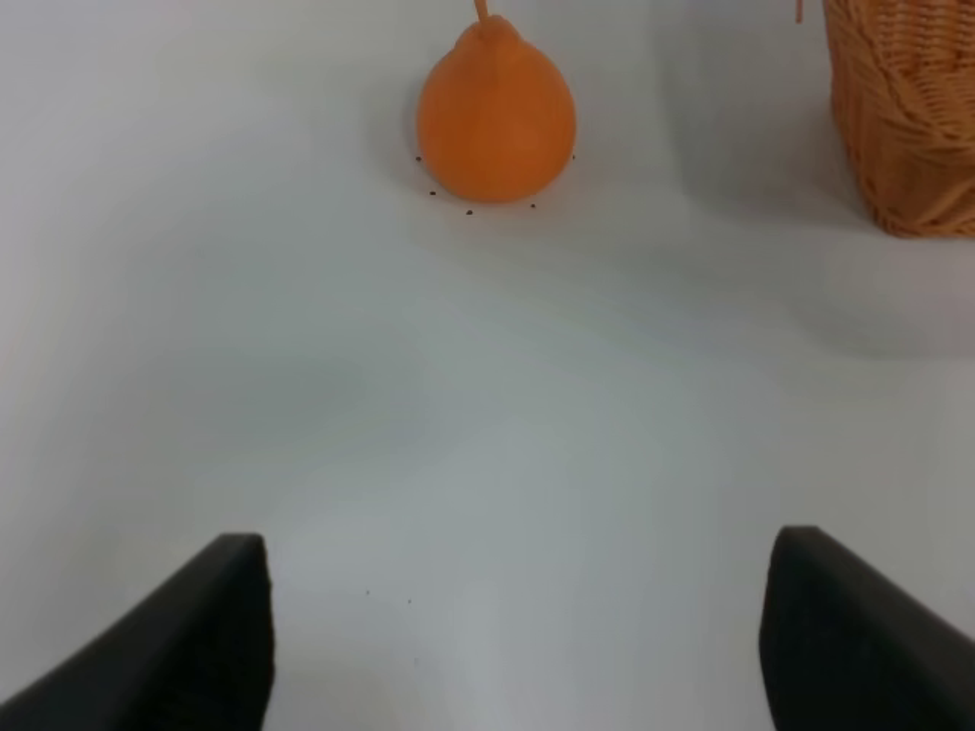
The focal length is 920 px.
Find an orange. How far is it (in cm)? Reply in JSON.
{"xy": [495, 113], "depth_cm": 44.1}
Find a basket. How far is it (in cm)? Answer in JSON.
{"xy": [902, 54], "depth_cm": 53.2}
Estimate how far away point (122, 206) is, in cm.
48.7
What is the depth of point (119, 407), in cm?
42.3
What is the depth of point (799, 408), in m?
0.426
